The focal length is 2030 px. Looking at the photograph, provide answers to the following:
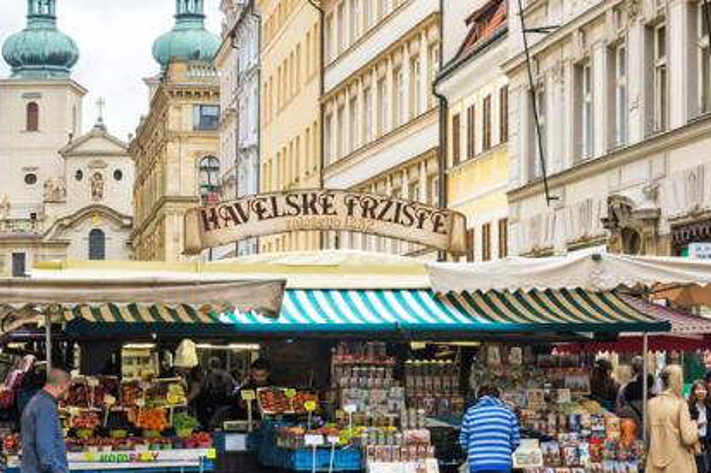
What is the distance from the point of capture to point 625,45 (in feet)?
110

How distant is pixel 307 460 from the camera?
57.5 ft

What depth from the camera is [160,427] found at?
1770 centimetres

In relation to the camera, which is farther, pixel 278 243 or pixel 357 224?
pixel 278 243

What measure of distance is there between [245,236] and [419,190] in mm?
29245

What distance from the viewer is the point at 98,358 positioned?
22016mm

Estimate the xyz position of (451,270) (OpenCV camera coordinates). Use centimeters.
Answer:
(89, 32, 1874)

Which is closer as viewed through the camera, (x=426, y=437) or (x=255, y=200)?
(x=426, y=437)

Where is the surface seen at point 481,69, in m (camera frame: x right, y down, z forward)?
(2.66, -3.54, 43.21)

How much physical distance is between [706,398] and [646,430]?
3281 millimetres

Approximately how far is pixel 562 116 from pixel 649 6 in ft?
17.0

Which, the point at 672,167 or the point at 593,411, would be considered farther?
the point at 672,167

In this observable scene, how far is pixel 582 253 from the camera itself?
18.4 m

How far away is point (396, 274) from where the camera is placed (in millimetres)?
20019

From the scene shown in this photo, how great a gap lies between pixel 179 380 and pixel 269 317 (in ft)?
8.10

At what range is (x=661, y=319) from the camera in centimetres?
1986

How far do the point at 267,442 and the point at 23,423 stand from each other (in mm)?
3306

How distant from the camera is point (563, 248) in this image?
36.5 m

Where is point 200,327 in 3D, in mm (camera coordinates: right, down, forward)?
(-1443, 850, 18912)

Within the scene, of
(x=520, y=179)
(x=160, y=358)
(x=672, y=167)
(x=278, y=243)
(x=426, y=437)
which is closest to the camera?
(x=426, y=437)

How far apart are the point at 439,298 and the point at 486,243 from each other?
23.1 metres

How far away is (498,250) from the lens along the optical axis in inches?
1640

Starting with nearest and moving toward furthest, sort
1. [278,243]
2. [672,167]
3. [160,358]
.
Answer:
[160,358] → [672,167] → [278,243]
